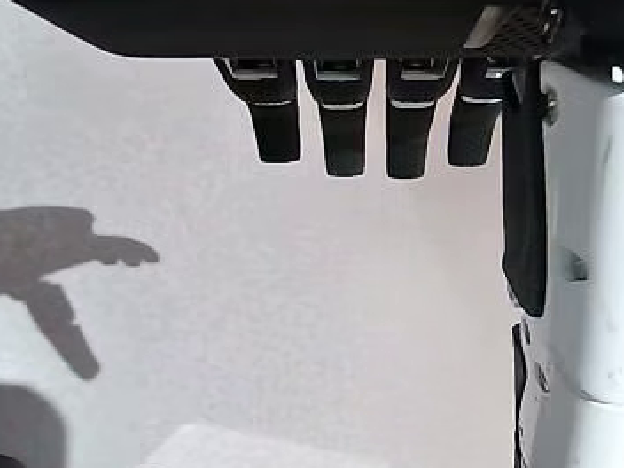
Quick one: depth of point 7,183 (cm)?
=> 60.8 cm.
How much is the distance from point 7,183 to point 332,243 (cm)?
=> 38.9 cm.
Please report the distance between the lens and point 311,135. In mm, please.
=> 821 mm.
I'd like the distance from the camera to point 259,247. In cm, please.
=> 74.0 cm.
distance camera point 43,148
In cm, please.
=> 63.1 cm.
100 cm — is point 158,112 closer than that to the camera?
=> Yes.
